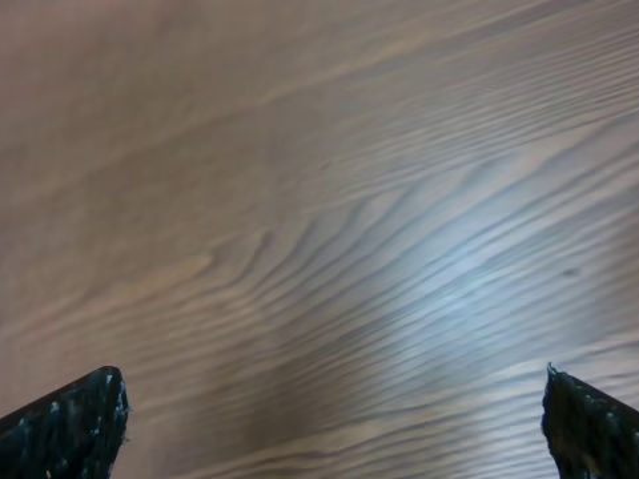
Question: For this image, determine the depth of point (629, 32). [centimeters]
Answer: Roughly 26.7 centimeters.

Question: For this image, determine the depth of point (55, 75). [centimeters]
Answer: Roughly 33.5 centimeters.

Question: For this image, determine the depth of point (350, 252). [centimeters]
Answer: Roughly 26.4 centimeters.

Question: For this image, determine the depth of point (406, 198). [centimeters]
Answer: Roughly 26.6 centimeters.

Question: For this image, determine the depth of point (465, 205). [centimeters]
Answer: Roughly 25.9 centimeters.

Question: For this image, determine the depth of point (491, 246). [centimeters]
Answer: Roughly 25.1 centimeters.

